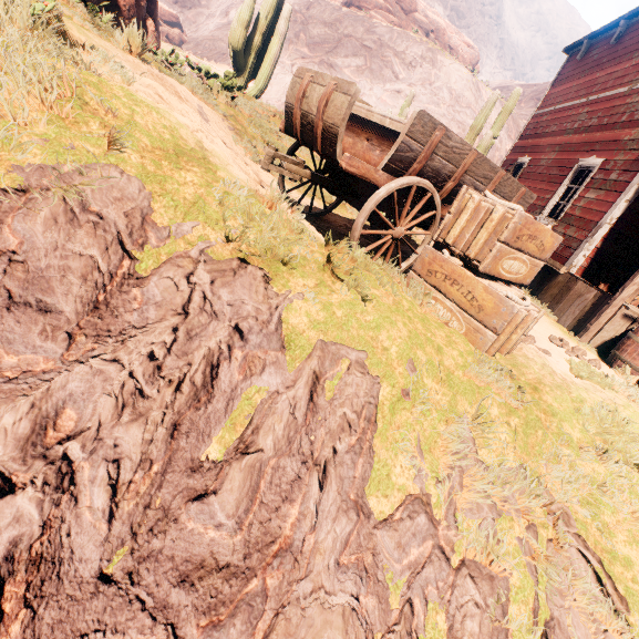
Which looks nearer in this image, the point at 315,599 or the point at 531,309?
the point at 315,599

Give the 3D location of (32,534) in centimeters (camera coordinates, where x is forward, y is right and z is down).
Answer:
(128, -99, 74)

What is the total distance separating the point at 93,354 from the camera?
154 cm

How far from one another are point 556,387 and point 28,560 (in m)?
3.71

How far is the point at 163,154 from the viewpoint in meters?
2.25

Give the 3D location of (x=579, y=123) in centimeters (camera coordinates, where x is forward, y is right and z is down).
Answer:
(927, 710, -534)

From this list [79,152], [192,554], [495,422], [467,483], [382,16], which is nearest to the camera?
[192,554]

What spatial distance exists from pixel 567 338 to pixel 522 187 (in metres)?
2.87

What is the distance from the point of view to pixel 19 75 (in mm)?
1737

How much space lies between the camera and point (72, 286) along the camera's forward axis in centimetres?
159

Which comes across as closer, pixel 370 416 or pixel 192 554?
pixel 192 554

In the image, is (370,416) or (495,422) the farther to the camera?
(495,422)

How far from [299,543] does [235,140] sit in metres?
5.94

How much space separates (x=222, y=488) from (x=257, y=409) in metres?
0.37

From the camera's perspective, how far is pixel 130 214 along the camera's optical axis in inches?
71.1

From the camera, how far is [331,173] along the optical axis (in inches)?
177

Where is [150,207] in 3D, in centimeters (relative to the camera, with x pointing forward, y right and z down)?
(189, -89, -59)

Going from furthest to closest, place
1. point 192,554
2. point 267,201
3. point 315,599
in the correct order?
point 267,201
point 315,599
point 192,554

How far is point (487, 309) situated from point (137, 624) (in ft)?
9.48

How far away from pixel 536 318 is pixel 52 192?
3.60 metres

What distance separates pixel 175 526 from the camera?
4.87 feet

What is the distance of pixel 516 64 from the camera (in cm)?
7323

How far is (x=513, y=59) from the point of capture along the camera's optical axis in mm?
72987
